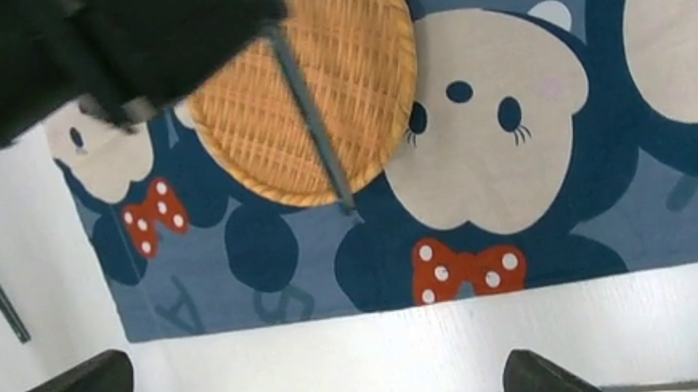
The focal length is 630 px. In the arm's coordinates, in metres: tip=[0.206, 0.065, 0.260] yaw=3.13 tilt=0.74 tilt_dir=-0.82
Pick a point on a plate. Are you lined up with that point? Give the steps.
Plate: at (318, 55)
Spot straight below the gripper: (562, 169)
Error right in the picture ≈ -0.156 m
Error up in the picture ≈ 0.055 m
Picture right, in the arm's axes = (cos(yaw), sin(yaw)) = (cos(3.13), sin(3.13)) = (-1.000, 0.012)
Picture up, in the arm's axes = (-sin(yaw), cos(yaw)) = (-0.012, -1.000)
Move = error right * picture right + error up * picture up = -0.156 * (-1.000, 0.012) + 0.055 * (-0.012, -1.000) = (0.155, -0.057) m
New position = tip + move = (0.206, 0.065) + (0.155, -0.057) = (0.361, 0.008) m
Distance to move = sqrt(0.155^2 + (-0.057)^2) = 0.165 m
Lined up (within 0.02 m)? 0.165 >= 0.02, so no
